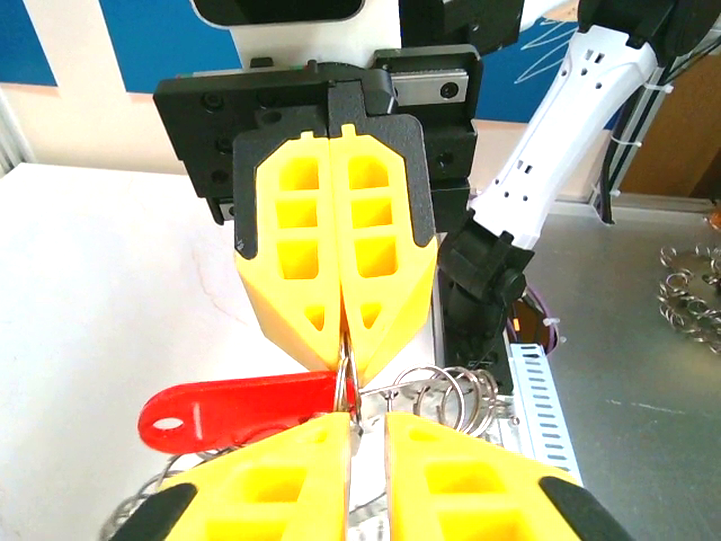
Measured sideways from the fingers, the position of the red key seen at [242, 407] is 30mm left.
